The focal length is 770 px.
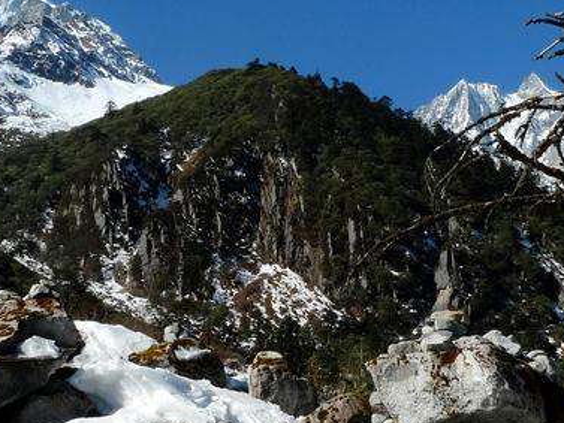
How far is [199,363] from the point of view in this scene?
1104cm

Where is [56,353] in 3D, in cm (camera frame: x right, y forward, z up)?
(-269, 916, -170)

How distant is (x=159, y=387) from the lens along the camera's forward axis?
9570 millimetres

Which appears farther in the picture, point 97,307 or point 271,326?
point 271,326

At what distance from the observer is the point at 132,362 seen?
10.5 metres

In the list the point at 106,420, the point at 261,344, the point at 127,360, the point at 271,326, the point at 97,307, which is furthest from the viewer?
the point at 271,326

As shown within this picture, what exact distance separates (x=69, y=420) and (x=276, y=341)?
37366 mm

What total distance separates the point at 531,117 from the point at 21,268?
32772 mm

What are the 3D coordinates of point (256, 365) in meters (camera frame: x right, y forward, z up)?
(-0.36, 10.94, -2.21)

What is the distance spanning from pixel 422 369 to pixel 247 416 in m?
2.50

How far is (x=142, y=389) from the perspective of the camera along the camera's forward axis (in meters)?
9.51

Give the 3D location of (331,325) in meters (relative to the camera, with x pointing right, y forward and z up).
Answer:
(4.78, 73.84, -11.03)

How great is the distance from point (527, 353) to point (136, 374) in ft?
18.1

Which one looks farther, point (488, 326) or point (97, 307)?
point (488, 326)

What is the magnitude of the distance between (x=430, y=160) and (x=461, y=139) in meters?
0.52

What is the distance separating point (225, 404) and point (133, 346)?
186cm

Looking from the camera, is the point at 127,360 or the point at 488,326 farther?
the point at 488,326

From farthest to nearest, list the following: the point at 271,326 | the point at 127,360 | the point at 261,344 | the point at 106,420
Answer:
the point at 271,326, the point at 261,344, the point at 127,360, the point at 106,420

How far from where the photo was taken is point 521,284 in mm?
76964

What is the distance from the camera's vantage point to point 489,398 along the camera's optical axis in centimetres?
803

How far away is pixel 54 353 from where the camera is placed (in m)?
9.14

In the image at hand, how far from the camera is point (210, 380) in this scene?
1097cm

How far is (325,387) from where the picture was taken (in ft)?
56.6
